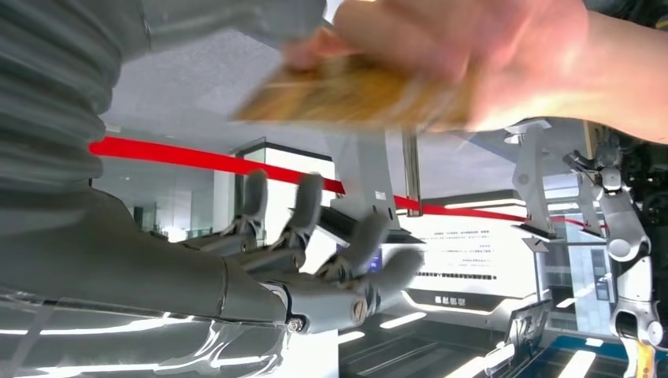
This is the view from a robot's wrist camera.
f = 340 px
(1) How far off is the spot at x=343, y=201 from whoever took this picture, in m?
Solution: 1.266m
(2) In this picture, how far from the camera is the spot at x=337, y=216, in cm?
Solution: 123.5cm
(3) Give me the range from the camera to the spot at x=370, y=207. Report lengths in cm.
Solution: 123.4cm
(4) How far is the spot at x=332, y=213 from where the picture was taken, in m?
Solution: 1.246m
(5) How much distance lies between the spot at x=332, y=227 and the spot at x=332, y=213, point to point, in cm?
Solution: 5.5cm
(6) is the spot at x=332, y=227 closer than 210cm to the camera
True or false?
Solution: true
